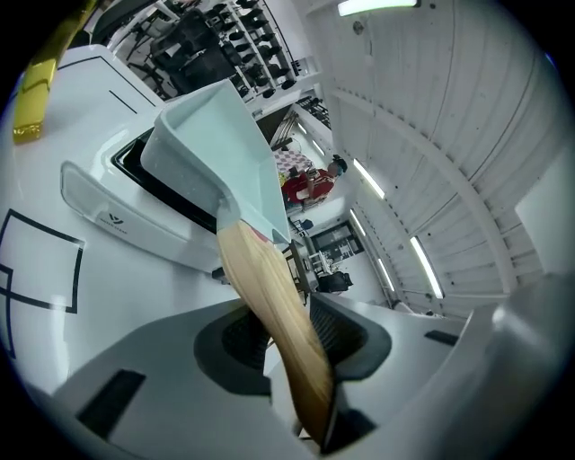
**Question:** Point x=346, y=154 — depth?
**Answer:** 395 centimeters.

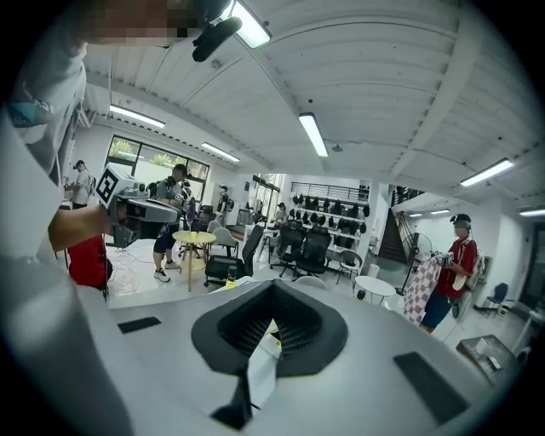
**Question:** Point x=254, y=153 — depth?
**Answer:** 372 centimeters.

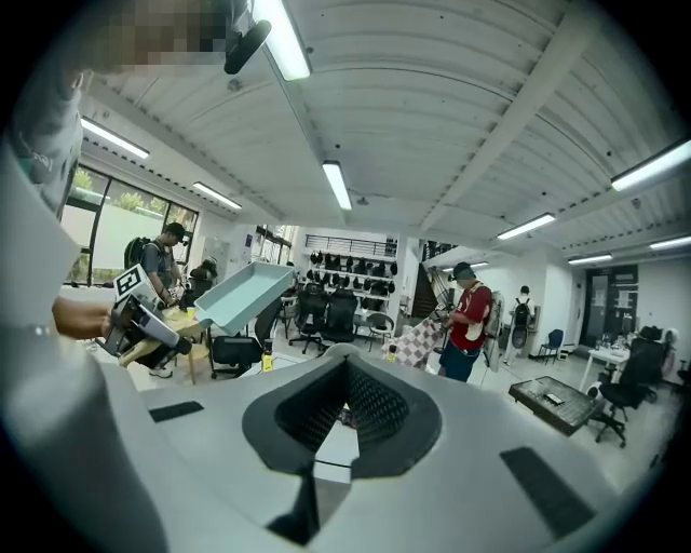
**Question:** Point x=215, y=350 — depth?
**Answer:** 120 centimeters.

